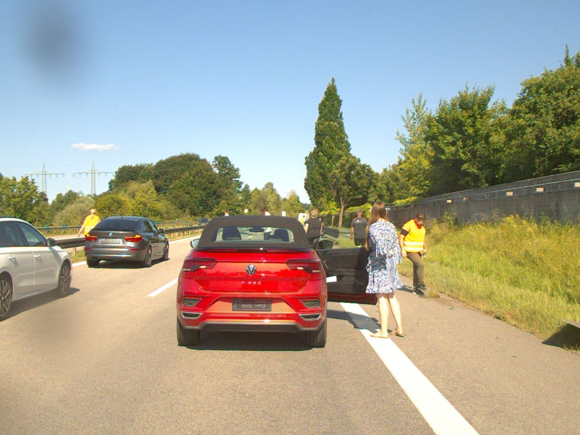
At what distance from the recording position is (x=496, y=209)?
79.8ft

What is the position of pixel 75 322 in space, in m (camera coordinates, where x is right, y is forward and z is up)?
(-3.09, 8.92, -1.45)

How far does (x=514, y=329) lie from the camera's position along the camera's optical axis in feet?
29.1

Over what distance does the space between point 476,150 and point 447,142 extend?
1.65 meters

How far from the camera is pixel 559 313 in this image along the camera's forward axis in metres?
9.12

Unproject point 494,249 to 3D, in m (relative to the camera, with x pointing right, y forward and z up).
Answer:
(6.69, 20.44, -0.99)

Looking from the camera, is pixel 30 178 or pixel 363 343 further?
pixel 30 178

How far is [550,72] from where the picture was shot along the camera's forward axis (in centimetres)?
2252

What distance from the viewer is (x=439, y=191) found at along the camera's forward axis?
122ft

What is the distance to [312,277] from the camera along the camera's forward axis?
6883mm

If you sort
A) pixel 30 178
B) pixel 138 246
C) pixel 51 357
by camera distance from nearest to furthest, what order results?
pixel 51 357 → pixel 138 246 → pixel 30 178

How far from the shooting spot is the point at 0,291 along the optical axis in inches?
347

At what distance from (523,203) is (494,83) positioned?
32.8 feet

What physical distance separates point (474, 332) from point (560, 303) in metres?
3.35

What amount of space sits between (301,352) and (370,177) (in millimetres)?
46851

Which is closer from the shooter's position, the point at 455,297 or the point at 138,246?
the point at 455,297

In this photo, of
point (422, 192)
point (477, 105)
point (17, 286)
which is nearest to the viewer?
point (17, 286)

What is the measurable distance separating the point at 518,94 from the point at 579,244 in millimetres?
9587

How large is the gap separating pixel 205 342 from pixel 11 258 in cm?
380

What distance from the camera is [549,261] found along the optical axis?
50.3 feet

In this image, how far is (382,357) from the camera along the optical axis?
7.04 meters

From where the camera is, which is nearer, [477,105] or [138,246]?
[138,246]

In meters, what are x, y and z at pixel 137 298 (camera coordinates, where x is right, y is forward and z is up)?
(-2.89, 11.69, -1.45)
